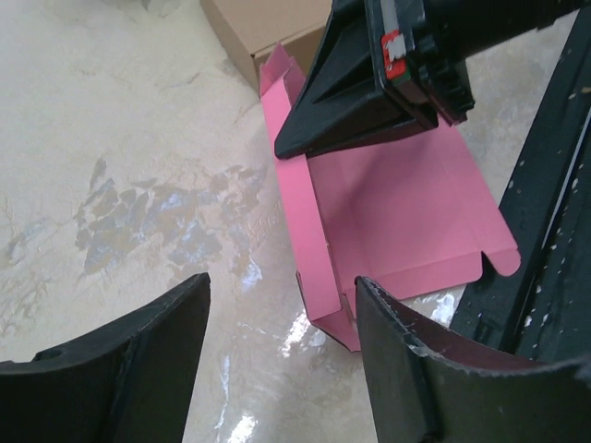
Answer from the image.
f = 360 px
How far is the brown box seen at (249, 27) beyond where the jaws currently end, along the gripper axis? About 25.6 cm, forward only.
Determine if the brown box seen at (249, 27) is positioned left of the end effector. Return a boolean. True
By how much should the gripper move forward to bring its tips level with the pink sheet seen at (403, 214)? I'd say 10.8 cm.
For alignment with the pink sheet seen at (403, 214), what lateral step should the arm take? Roughly 8.7 cm to the right.
